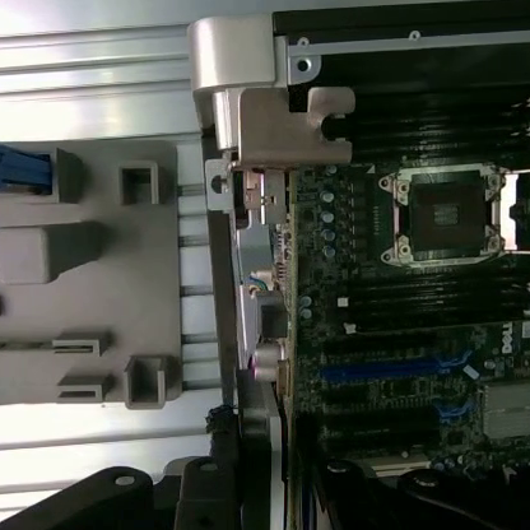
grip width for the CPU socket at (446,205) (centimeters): 7.9
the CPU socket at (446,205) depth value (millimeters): 378
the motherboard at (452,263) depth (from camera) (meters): 0.385
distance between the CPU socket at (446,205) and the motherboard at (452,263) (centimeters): 4.4
